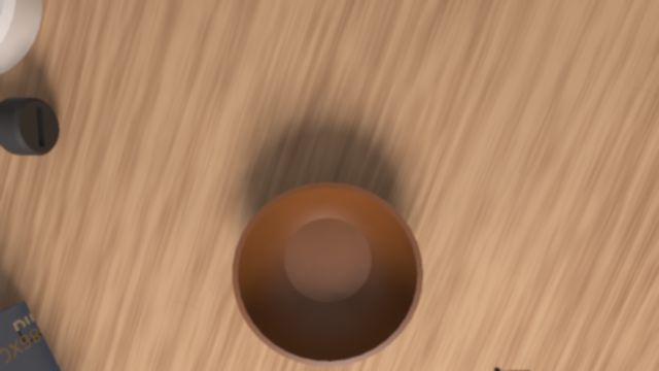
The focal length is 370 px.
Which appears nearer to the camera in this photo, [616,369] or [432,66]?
[432,66]

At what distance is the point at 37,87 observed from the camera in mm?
206

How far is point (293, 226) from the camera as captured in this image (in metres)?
0.210

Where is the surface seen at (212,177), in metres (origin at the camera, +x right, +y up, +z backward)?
(-0.068, 0.004, -0.213)

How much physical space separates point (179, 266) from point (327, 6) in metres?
0.172

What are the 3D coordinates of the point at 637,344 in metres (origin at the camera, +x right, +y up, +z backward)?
(0.189, -0.097, -0.225)

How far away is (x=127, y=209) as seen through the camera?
215 mm

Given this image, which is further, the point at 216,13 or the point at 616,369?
the point at 616,369

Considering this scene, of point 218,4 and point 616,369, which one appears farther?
point 616,369

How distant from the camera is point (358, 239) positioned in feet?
0.698

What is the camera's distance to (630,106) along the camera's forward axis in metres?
0.208

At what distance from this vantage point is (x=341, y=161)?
21.1cm

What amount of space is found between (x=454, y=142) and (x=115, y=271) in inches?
8.41

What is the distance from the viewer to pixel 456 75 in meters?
0.206

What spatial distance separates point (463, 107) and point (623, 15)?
0.099 metres

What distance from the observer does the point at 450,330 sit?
22.3 centimetres

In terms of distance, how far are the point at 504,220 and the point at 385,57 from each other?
11.7cm
